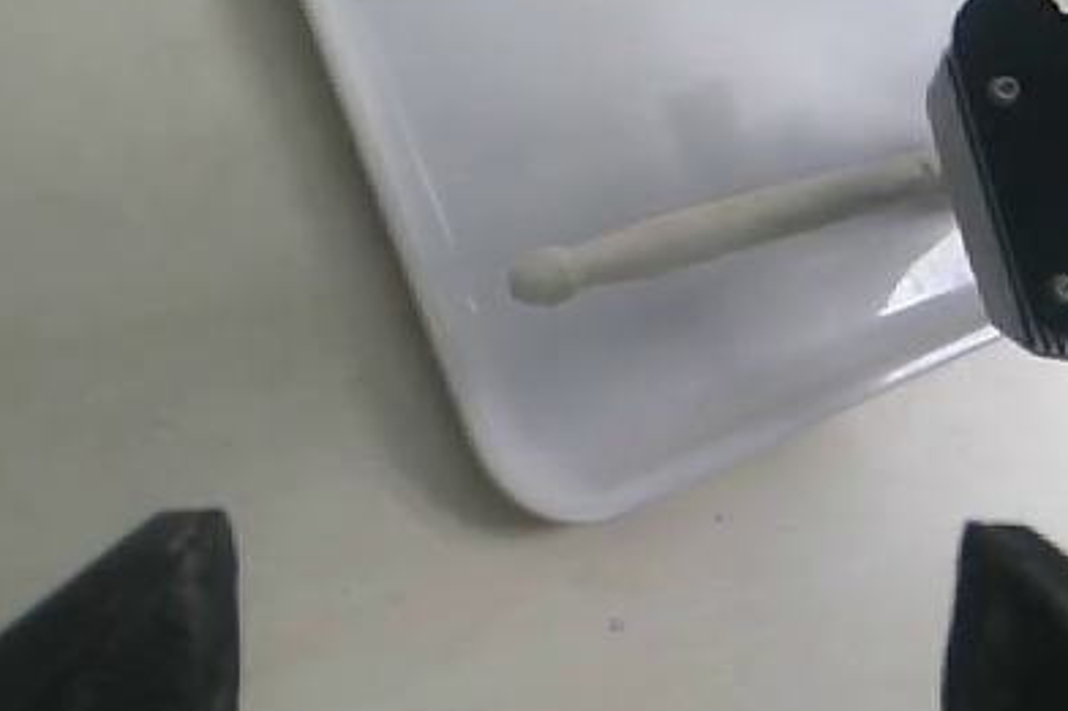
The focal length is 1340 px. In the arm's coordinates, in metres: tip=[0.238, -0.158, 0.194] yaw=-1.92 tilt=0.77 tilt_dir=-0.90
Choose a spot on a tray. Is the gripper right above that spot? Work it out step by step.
Tray: pixel (581, 85)
Spot straight below the gripper: (172, 628)
Offset right in the picture ≈ 0.101 m
Offset up in the picture ≈ 0.152 m
Picture right, in the arm's axes = (cos(yaw), sin(yaw)) = (cos(-1.92), sin(-1.92)) = (-0.342, -0.940)
Picture up, in the arm's axes = (-sin(yaw), cos(yaw)) = (0.940, -0.342)
Move = offset right × picture right + offset up × picture up = 0.101 × (-0.342, -0.940) + 0.152 × (0.940, -0.342) = (0.108, -0.147) m
New position = tip + move = (0.238, -0.158) + (0.108, -0.147) = (0.346, -0.305) m
Length of the move = √(0.108² + (-0.147)²) = 0.182 m
Lined up (within 0.02 m)? 0.182 ≥ 0.02, so no
